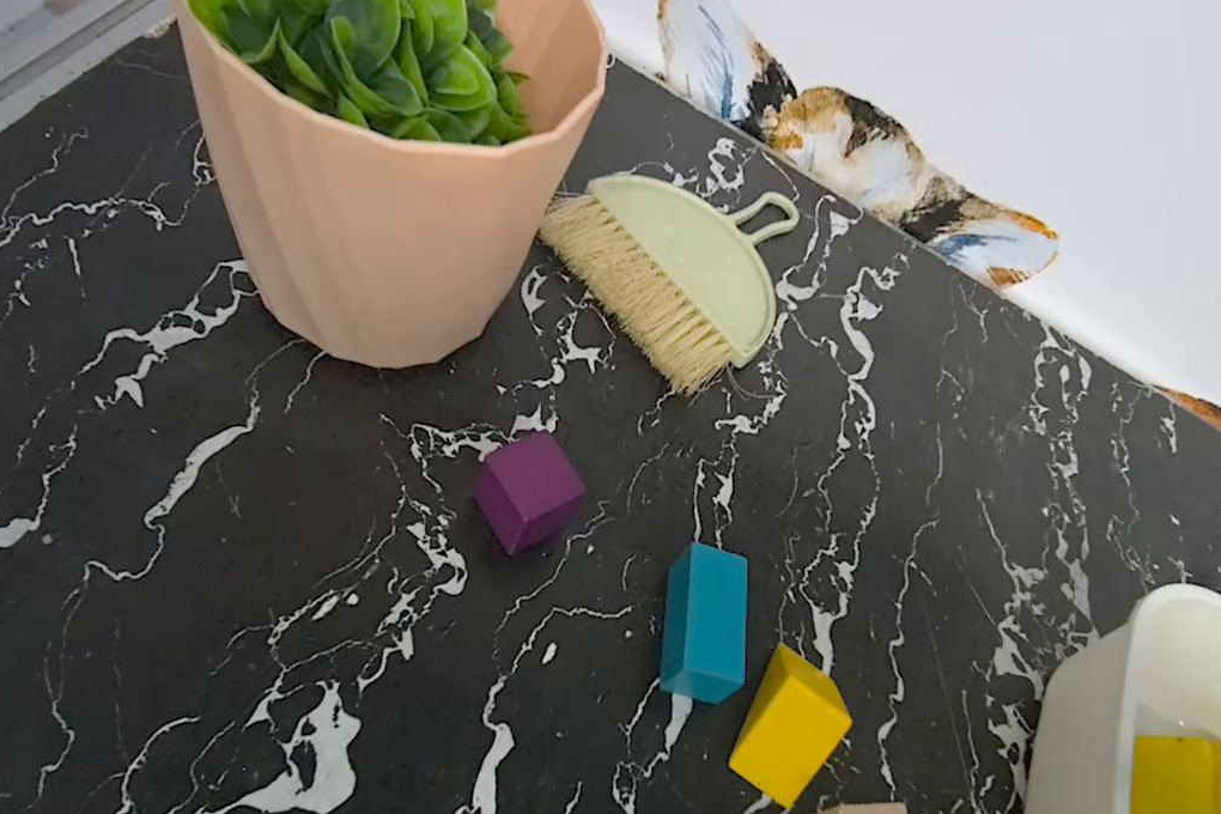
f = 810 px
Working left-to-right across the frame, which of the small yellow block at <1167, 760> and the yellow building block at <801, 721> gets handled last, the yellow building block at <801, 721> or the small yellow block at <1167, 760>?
The small yellow block
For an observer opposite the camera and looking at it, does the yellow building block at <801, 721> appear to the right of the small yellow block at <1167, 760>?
Yes
